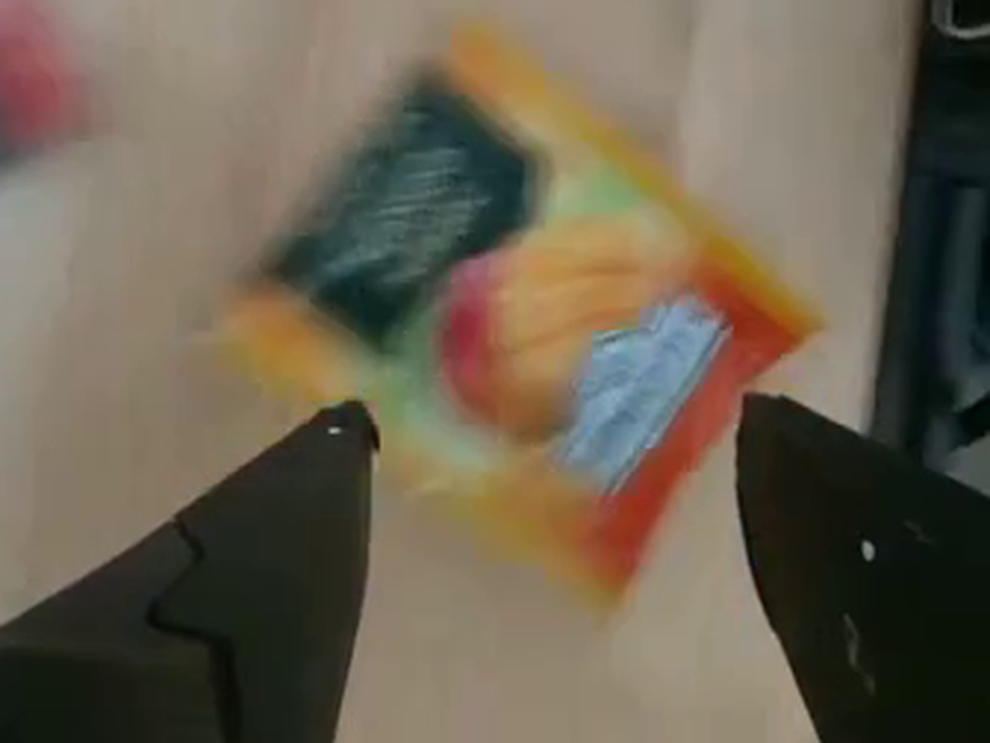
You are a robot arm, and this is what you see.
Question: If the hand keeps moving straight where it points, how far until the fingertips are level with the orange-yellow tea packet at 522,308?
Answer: 38mm

